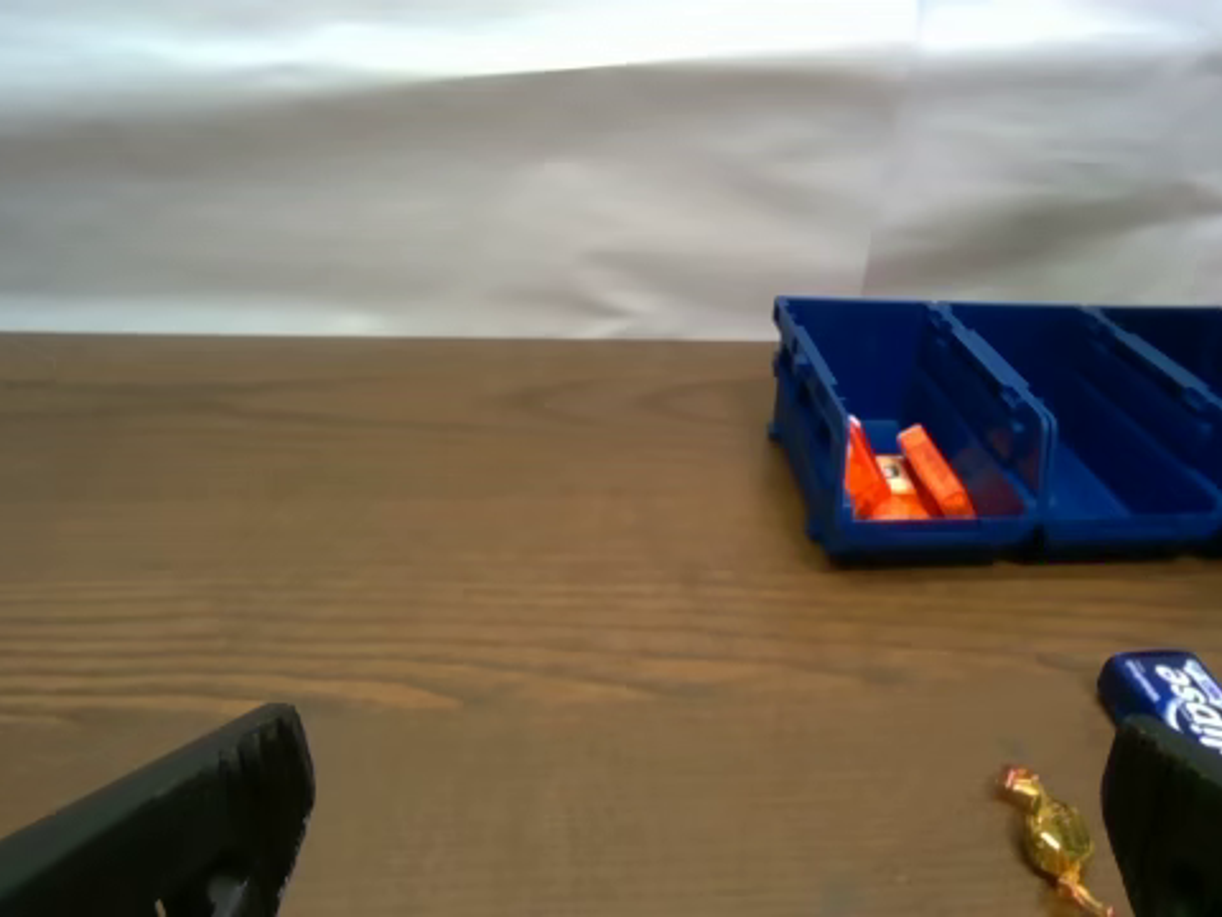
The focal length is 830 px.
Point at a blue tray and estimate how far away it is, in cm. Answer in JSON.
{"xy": [1141, 429], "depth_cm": 45.1}
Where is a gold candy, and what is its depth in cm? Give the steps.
Pixel: (1055, 829)
Edge pixels: (1026, 855), (1087, 830)
Apparent size = √((1087 − 1026)² + (855 − 830)²) = 66 px
Real size ≈ 2.3 cm
Distance = focal length × real size ÷ apparent size = 830 × 2.3 ÷ 66 = 28.9 cm
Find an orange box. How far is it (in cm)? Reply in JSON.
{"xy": [938, 480], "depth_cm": 42.0}
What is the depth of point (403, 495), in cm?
43.8
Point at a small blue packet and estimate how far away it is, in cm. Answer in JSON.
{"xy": [1157, 683], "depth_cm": 31.6}
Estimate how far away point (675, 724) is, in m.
0.32
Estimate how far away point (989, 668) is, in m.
0.35
